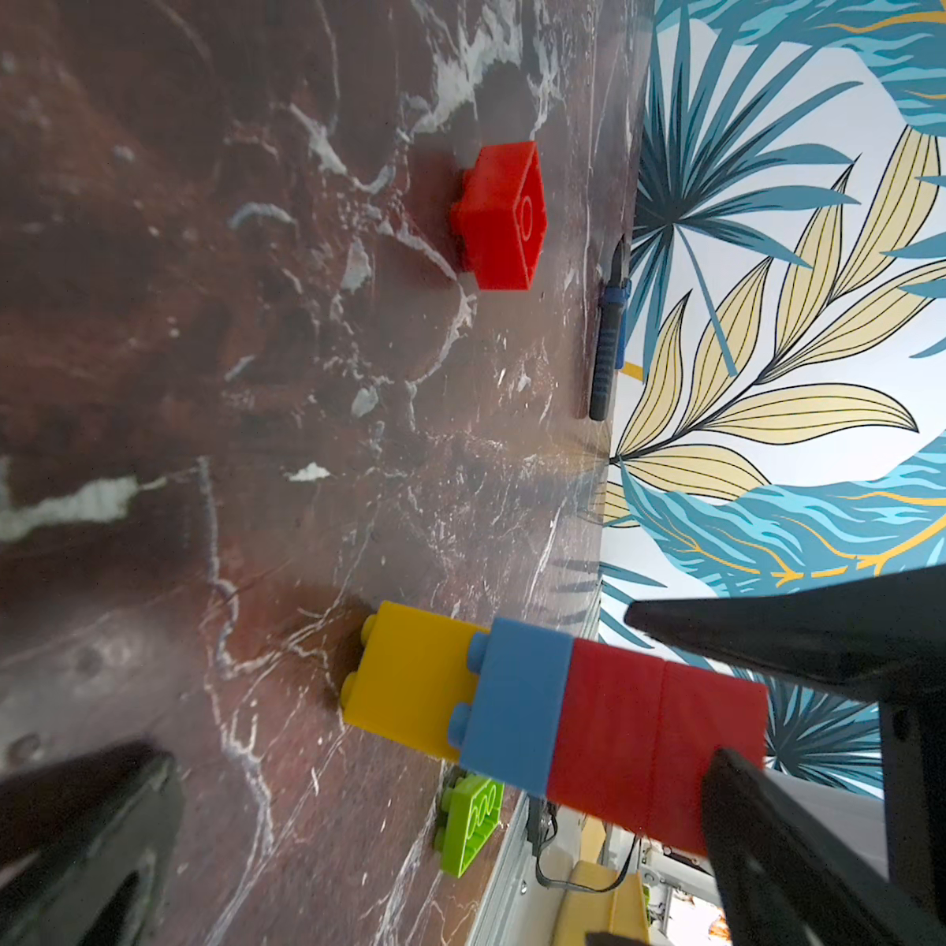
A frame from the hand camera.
- Wrist image vertical direction from the tool axis for the loose red brick at x=500, y=217: up
- the loose red brick at x=500, y=217 left/right from fingers (centimeters): right: 1.9
- gripper approach offset of the loose red brick at x=500, y=217 (centimeters): 12.1
